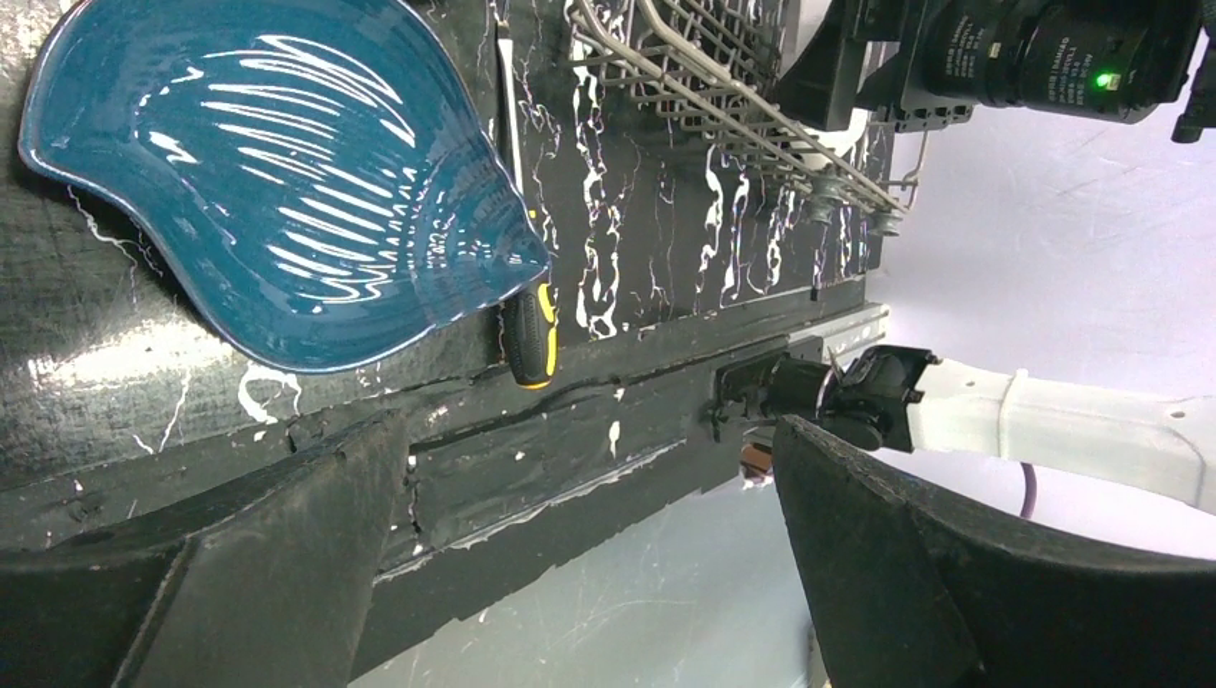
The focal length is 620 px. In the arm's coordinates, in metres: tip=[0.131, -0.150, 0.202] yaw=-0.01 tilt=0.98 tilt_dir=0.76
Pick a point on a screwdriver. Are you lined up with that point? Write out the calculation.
Screwdriver: pixel (529, 316)
Where the gripper would land if it went straight down: (300, 321)
Error right in the image: about 0.124 m
Error up in the image: about -0.016 m
Image right, in the arm's axes = (cos(yaw), sin(yaw)) = (cos(-0.01), sin(-0.01)) = (1.000, -0.010)
Image up, in the arm's axes = (-sin(yaw), cos(yaw)) = (0.010, 1.000)
Move = error right * image right + error up * image up = 0.124 * (1.000, -0.010) + (-0.016) * (0.010, 1.000) = (0.124, -0.017) m
Target = tip + move = (0.131, -0.150) + (0.124, -0.017) = (0.255, -0.167) m
Distance to move = sqrt(0.124^2 + (-0.017)^2) = 0.125 m
Lined up (within 0.02 m)? 0.125 >= 0.02, so no
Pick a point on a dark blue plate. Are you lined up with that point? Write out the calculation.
Dark blue plate: pixel (264, 121)
Where the gripper would land if it went straight down: (300, 321)
Error right in the image: about -0.002 m
Error up in the image: about 0.080 m
Image right, in the arm's axes = (cos(yaw), sin(yaw)) = (cos(-0.01), sin(-0.01)) = (1.000, -0.010)
Image up, in the arm's axes = (-sin(yaw), cos(yaw)) = (0.010, 1.000)
Move = error right * image right + error up * image up = -0.002 * (1.000, -0.010) + 0.080 * (0.010, 1.000) = (-0.001, 0.080) m
Target = tip + move = (0.131, -0.150) + (-0.001, 0.080) = (0.130, -0.070) m
Distance to move = sqrt((-0.001)^2 + 0.080^2) = 0.080 m
Lined up (within 0.02 m)? 0.080 >= 0.02, so no
